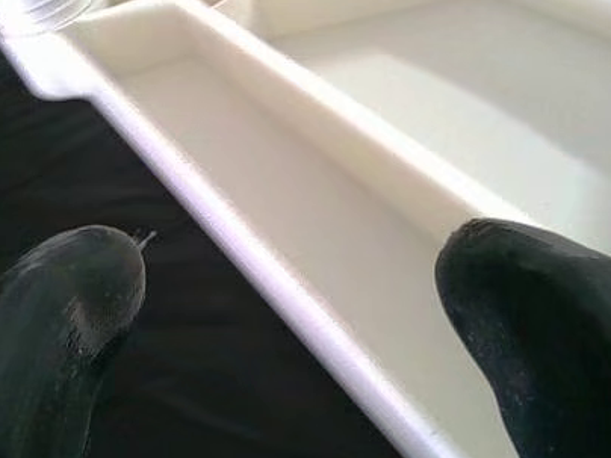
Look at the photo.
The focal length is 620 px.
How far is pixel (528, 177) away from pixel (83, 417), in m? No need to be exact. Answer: 0.14 m
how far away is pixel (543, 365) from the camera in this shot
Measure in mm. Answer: 77 mm
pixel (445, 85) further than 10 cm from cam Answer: Yes
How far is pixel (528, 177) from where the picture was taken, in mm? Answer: 180 mm
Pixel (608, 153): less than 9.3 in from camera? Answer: Yes
